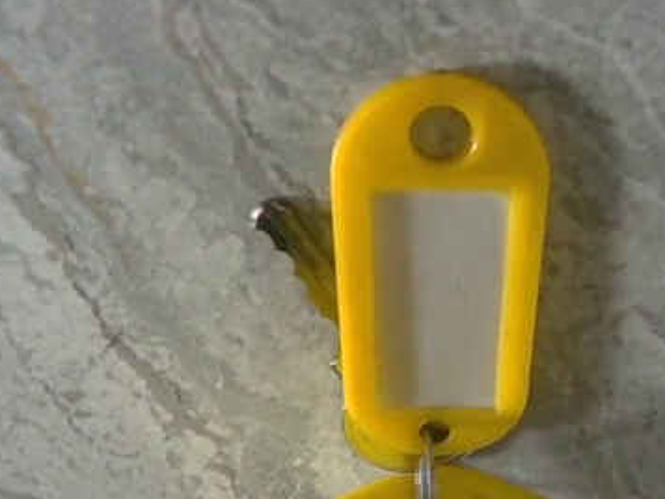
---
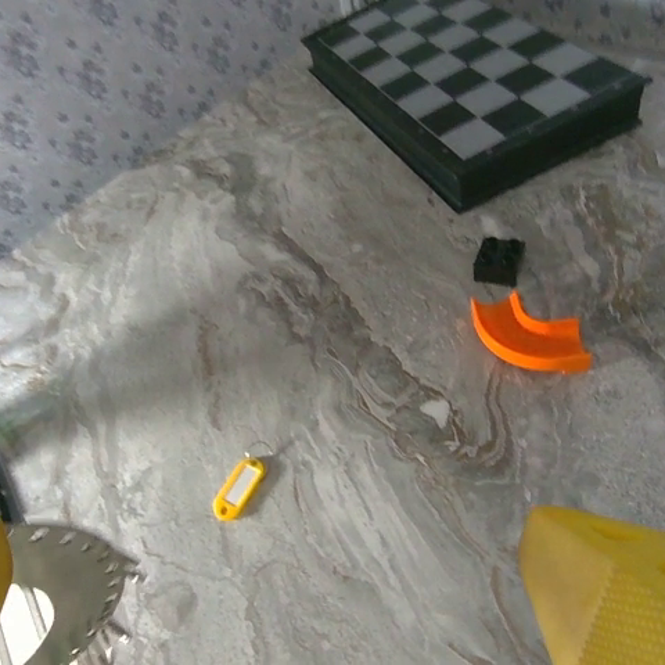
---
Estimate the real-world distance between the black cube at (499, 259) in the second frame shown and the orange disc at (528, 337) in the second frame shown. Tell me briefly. Around 7.1 centimetres.
